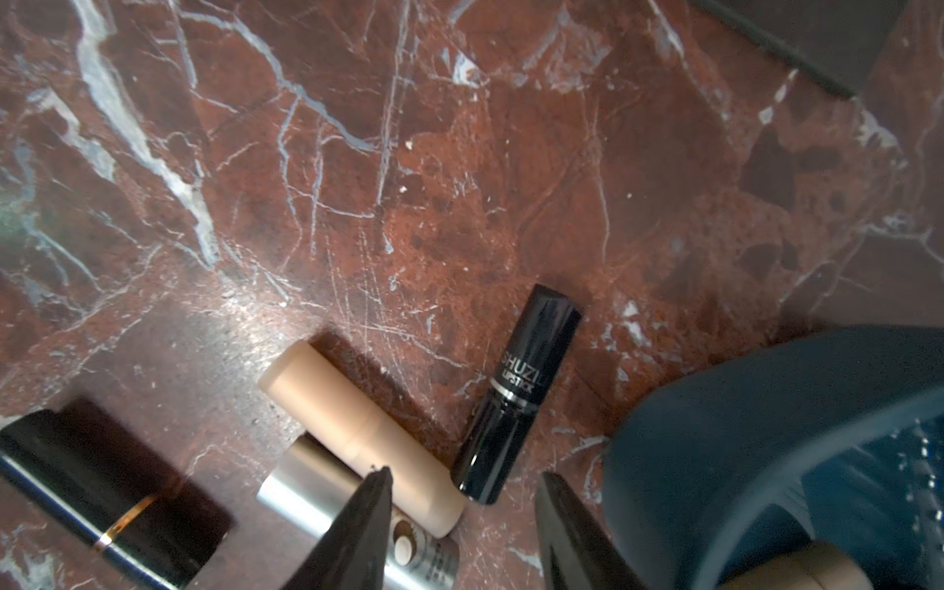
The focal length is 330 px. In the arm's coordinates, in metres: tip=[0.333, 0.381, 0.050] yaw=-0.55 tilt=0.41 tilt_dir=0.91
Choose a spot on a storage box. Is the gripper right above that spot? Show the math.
Storage box: at (715, 434)
Spot straight below the gripper: (457, 424)
Offset right in the image ≈ 0.070 m
Offset up in the image ≈ 0.016 m (measured in the arm's xy plane; from this camera angle, the point appears below the landing spot)
Image right, in the arm's axes = (cos(yaw), sin(yaw)) = (cos(-0.55), sin(-0.55)) = (0.853, -0.523)
Image up, in the arm's axes = (-sin(yaw), cos(yaw)) = (0.523, 0.853)
Move = offset right × image right + offset up × image up = 0.070 × (0.853, -0.523) + 0.016 × (0.523, 0.853) = (0.068, -0.023) m
Goal = tip + move = (0.333, 0.381) + (0.068, -0.023) = (0.401, 0.358) m
Distance to move = √(0.068² + (-0.023)²) = 0.072 m
Lined up (within 0.02 m)? 0.072 ≥ 0.02, so no
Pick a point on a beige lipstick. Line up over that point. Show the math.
Beige lipstick: at (357, 434)
Spot straight below the gripper: (457, 424)
Offset right in the image ≈ -0.036 m
Offset up in the image ≈ 0.004 m
Image right, in the arm's axes = (cos(yaw), sin(yaw)) = (cos(-0.55), sin(-0.55)) = (0.853, -0.523)
Image up, in the arm's axes = (-sin(yaw), cos(yaw)) = (0.523, 0.853)
Move = offset right × image right + offset up × image up = -0.036 × (0.853, -0.523) + 0.004 × (0.523, 0.853) = (-0.029, 0.022) m
Goal = tip + move = (0.333, 0.381) + (-0.029, 0.022) = (0.304, 0.403) m
Distance to move = √((-0.029)² + 0.022²) = 0.036 m
Lined up before moving (within 0.02 m)? 0.036 ≥ 0.02, so no
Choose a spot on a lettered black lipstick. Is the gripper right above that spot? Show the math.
Lettered black lipstick: at (516, 393)
Spot straight below the gripper: (457, 424)
Offset right in the image ≈ 0.020 m
Offset up in the image ≈ 0.018 m
Image right, in the arm's axes = (cos(yaw), sin(yaw)) = (cos(-0.55), sin(-0.55)) = (0.853, -0.523)
Image up, in the arm's axes = (-sin(yaw), cos(yaw)) = (0.523, 0.853)
Move = offset right × image right + offset up × image up = 0.020 × (0.853, -0.523) + 0.018 × (0.523, 0.853) = (0.026, 0.005) m
Goal = tip + move = (0.333, 0.381) + (0.026, 0.005) = (0.359, 0.386) m
Distance to move = √(0.026² + 0.005²) = 0.026 m
Lined up (within 0.02 m)? 0.026 ≥ 0.02, so no
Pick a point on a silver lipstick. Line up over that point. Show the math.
Silver lipstick: at (307, 490)
Spot straight below the gripper: (457, 424)
Offset right in the image ≈ -0.054 m
Offset up in the image ≈ -0.014 m
Image right, in the arm's axes = (cos(yaw), sin(yaw)) = (cos(-0.55), sin(-0.55)) = (0.853, -0.523)
Image up, in the arm's axes = (-sin(yaw), cos(yaw)) = (0.523, 0.853)
Move = offset right × image right + offset up × image up = -0.054 × (0.853, -0.523) + (-0.014) × (0.523, 0.853) = (-0.053, 0.016) m
Goal = tip + move = (0.333, 0.381) + (-0.053, 0.016) = (0.280, 0.397) m
Distance to move = √((-0.053)² + 0.016²) = 0.055 m
Lined up before moving (within 0.02 m)? 0.055 ≥ 0.02, so no
